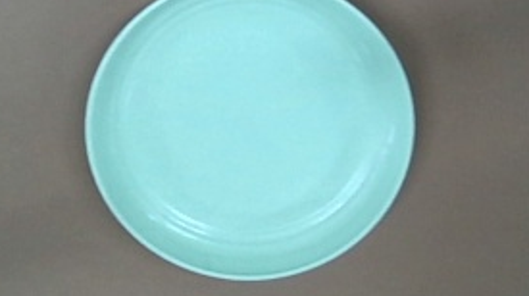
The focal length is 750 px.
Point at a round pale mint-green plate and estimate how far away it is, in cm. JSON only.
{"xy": [249, 116], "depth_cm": 47.0}
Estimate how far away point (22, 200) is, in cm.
48.7
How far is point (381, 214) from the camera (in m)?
0.465
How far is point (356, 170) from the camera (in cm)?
47.8
